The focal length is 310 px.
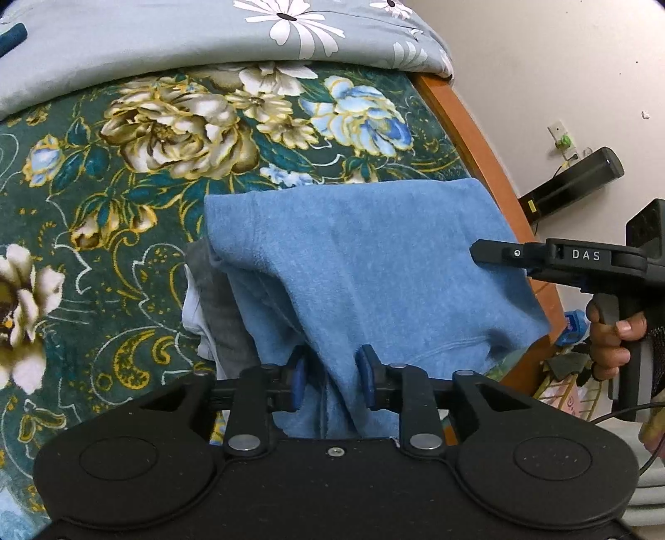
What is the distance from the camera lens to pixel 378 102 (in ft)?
1.644

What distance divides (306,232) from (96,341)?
0.240 meters

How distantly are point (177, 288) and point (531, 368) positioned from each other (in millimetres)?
1431

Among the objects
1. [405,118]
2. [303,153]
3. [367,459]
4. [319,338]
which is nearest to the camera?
[367,459]

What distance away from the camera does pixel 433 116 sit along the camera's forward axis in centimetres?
57.3

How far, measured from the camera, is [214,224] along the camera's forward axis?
142 millimetres

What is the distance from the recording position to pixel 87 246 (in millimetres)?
242

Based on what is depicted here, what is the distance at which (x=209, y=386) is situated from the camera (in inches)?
3.41

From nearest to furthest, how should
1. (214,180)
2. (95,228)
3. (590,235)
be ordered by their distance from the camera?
(95,228), (214,180), (590,235)

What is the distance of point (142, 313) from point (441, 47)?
0.869 meters

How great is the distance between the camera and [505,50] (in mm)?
1172

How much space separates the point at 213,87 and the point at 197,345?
361mm

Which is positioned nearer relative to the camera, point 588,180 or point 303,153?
point 303,153

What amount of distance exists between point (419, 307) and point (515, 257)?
0.089 metres

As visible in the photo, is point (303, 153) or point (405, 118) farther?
point (405, 118)

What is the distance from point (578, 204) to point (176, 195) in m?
1.578

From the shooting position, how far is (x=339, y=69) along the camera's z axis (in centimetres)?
49.2

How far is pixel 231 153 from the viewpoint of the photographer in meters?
0.347

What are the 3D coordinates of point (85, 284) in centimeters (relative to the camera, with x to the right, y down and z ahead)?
(-24.9, 0.7, 23.2)

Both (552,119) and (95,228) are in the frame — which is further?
(552,119)

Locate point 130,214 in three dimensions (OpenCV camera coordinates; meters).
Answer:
(-0.221, -0.068, 0.272)

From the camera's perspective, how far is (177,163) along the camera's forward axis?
1.023 feet

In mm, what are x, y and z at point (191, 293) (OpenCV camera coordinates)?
(-122, 13, 239)
